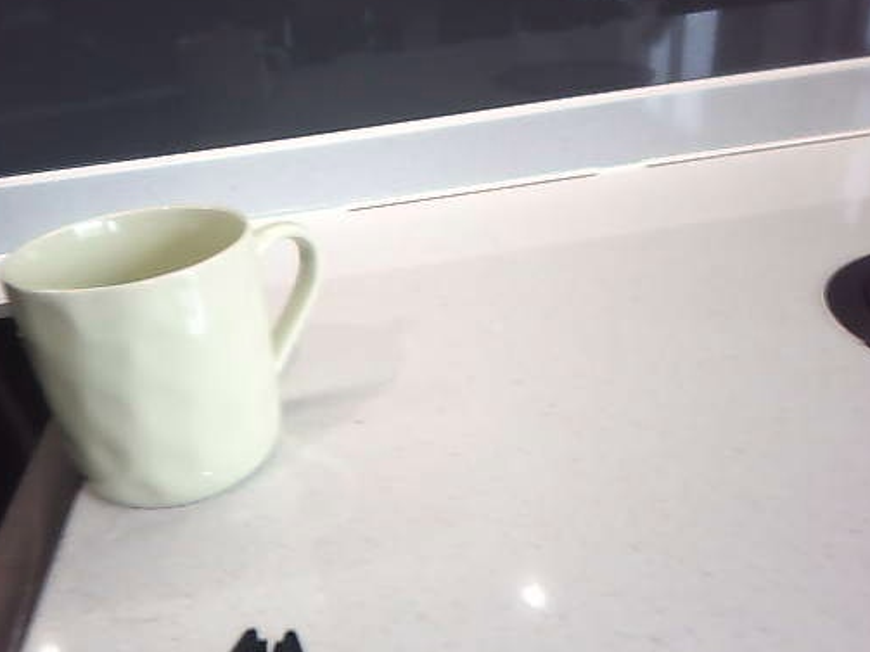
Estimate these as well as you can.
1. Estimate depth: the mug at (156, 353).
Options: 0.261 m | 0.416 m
0.261 m
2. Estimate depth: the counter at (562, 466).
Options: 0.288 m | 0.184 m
0.288 m
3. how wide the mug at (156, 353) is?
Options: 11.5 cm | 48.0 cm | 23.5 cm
11.5 cm
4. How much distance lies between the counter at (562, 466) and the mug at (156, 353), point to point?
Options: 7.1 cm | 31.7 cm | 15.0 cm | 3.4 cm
15.0 cm
